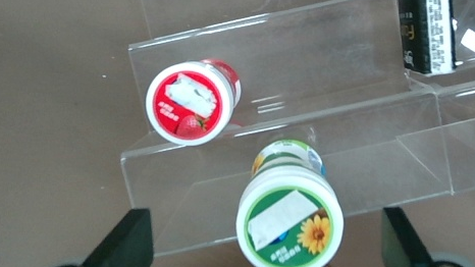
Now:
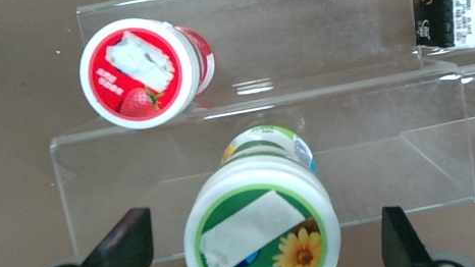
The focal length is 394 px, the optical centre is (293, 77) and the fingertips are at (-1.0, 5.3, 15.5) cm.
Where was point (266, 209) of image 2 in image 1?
[291, 203]
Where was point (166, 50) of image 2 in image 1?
[210, 86]
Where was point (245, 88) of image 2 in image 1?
[266, 106]
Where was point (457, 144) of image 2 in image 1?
[435, 150]
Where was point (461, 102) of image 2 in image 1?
[437, 117]
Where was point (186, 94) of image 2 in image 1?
[225, 118]
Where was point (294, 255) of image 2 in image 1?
[311, 233]
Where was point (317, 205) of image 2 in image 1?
[326, 199]
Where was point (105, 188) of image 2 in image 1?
[163, 189]
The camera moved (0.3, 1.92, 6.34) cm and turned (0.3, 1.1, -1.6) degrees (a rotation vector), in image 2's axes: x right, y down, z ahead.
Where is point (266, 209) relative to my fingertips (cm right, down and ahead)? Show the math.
Match in image 1: (291, 203)
Lens distortion: small
Without the rotation = (291, 203) rotated by (-0.3, -1.1, 1.6) degrees = (280, 205)
Disparity in x = 280 - 266 = 14 px
Pixels from centre = 280 - 293 = -13 px
Depth = (focal length * move right - pixels from centre * move ahead) / disparity = (394 * 0.3 - (-13) * 6.34) / 14 = (118.2 - (-82.42)) / 14 = 200.62 / 14 = 14.3 cm
Right of the camera = (x - centre x) * depth / focal length = (266 - 293) * 14.3 / 394 = -1.0 cm
Down from the camera = (y - centre y) * depth / focal length = (209 - 77) * 14.3 / 394 = 4.8 cm
From the fingertips = (right, down, depth) - fingertips = (-1.0, 4.8, 14.3) - (-1.0, 5.3, 15.5) = (0.0, -0.5, -1.2) cm
Is that point where the fingertips would close? yes
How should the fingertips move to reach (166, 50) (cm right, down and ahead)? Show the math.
Match in image 1: (210, 86)
Lens distortion: small
Without the rotation = (210, 86) rotated by (-0.3, -1.1, 1.6) degrees = (202, 86)
Disparity in x = 202 - 166 = 36 px
Pixels from centre = 202 - 293 = -91 px
Depth = (focal length * move right - pixels from centre * move ahead) / disparity = (394 * 0.3 - (-91) * 6.34) / 36 = (118.2 - (-576.94)) / 36 = 695.14 / 36 = 19.3 cm
Right of the camera = (x - centre x) * depth / focal length = (166 - 293) * 19.3 / 394 = -6.2 cm
Down from the camera = (y - centre y) * depth / focal length = (50 - 77) * 19.3 / 394 = -1.3 cm
From the fingertips = (right, down, depth) - fingertips = (-6.2, -1.3, 19.3) - (-1.0, 5.3, 15.5) = (-5.2, -6.6, 3.8) cm
Is that point where the fingertips would close? no
